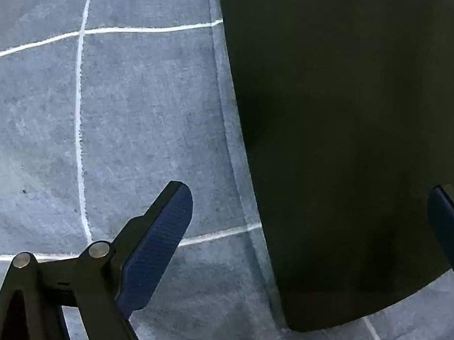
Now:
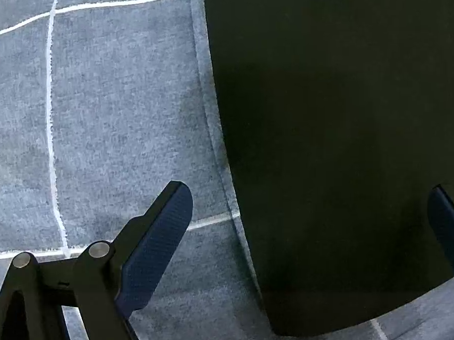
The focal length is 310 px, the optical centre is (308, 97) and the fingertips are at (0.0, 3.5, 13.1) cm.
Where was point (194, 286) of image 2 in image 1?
[213, 290]
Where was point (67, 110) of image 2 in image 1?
[97, 127]
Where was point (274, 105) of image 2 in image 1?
[289, 133]
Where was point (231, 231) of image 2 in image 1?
[247, 242]
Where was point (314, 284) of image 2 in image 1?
[322, 285]
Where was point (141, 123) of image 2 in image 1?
[168, 143]
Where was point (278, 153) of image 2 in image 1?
[291, 175]
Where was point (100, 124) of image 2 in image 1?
[128, 142]
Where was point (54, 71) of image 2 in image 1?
[83, 89]
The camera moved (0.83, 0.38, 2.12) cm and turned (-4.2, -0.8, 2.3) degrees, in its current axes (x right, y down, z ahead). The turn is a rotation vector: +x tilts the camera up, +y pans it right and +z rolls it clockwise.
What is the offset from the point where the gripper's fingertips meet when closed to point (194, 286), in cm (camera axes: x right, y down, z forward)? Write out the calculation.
In image 1: (213, 290)
Lens distortion: too large to triangulate
Depth by eye ~ 11.1 cm
Right of the camera ~ -5.0 cm
Down from the camera ~ 8.3 cm
From the fingertips = (right, down, depth) - fingertips = (-5.0, 8.3, 11.1) - (0.0, 3.5, 13.1) = (-5.0, 4.8, -2.0) cm
Would the fingertips close on that exact spot? no
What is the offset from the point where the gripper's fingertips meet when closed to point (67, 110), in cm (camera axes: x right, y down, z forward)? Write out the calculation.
In image 1: (97, 127)
Lens distortion: too large to triangulate
Depth by eye ~ 11.9 cm
Right of the camera ~ -11.8 cm
Down from the camera ~ 0.6 cm
From the fingertips = (right, down, depth) - fingertips = (-11.8, 0.6, 11.9) - (0.0, 3.5, 13.1) = (-11.8, -2.9, -1.2) cm
Would the fingertips close on that exact spot? no
